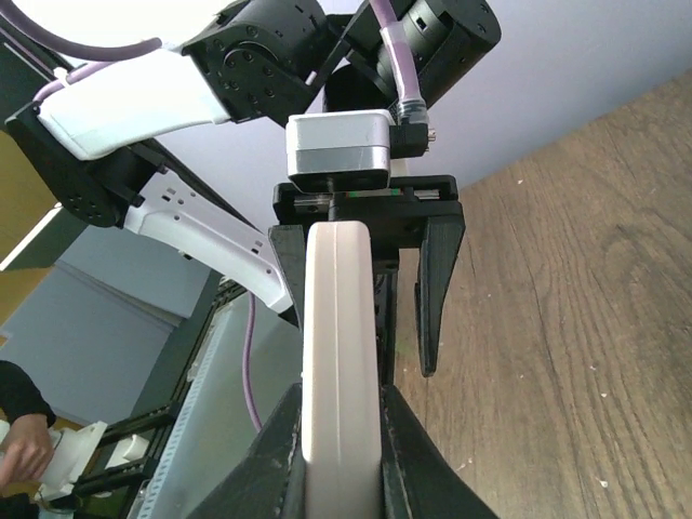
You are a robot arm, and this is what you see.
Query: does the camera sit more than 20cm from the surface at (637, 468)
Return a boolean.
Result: True
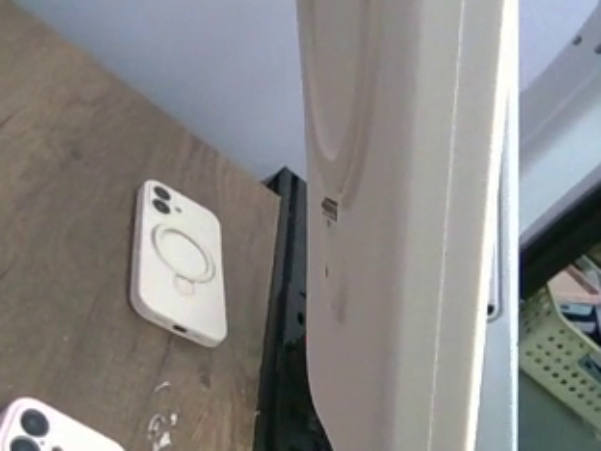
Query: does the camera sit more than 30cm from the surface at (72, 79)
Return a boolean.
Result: True
